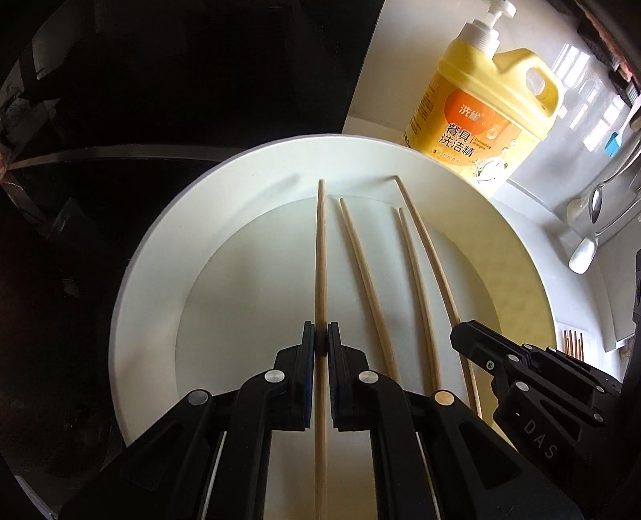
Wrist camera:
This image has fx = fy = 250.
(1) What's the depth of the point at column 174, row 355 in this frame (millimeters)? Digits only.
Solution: 124
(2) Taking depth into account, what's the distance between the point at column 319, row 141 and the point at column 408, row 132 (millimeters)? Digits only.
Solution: 120
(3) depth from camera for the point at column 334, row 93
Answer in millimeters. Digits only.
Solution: 170
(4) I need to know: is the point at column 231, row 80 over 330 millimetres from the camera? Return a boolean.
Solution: false
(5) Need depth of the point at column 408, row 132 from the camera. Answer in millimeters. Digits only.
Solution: 212
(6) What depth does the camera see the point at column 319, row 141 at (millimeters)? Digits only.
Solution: 152
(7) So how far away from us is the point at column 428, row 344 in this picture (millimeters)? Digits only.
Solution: 159
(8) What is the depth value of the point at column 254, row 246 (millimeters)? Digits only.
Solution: 168
